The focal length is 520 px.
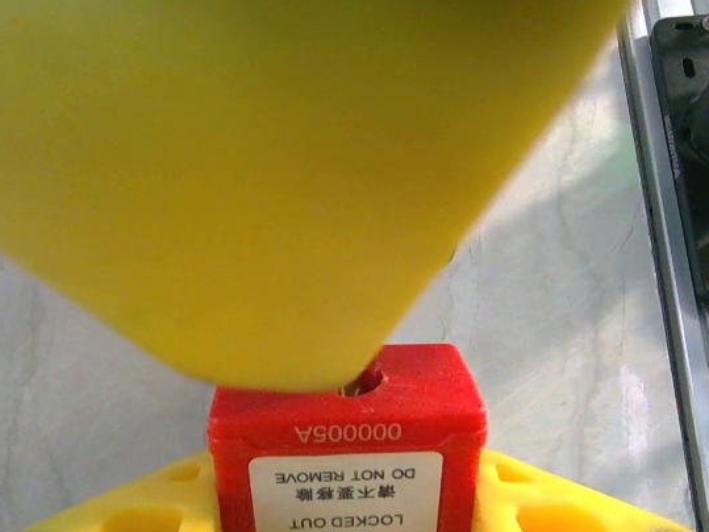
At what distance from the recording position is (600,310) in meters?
0.276

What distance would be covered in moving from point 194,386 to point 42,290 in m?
0.136

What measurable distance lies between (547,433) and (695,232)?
0.454ft

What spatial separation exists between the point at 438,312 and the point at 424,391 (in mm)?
221

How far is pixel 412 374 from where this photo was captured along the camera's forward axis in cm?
7.6

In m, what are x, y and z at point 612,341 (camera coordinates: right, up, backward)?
(0.134, -0.039, -0.268)

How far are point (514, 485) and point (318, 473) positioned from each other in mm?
30

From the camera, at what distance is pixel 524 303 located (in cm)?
28.4

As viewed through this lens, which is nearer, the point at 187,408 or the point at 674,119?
the point at 187,408

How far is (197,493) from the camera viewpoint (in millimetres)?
73

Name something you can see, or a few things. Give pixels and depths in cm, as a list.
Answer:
- red padlock [346,487]: 6.9 cm

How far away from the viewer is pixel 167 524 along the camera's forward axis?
69 millimetres

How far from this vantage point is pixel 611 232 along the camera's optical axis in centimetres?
29.4

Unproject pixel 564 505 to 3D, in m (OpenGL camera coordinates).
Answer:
(0.029, -0.033, -0.070)

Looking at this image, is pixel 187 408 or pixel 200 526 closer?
pixel 200 526

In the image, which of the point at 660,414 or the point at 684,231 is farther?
the point at 684,231

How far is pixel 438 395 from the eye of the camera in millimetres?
71

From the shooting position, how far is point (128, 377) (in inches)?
11.85
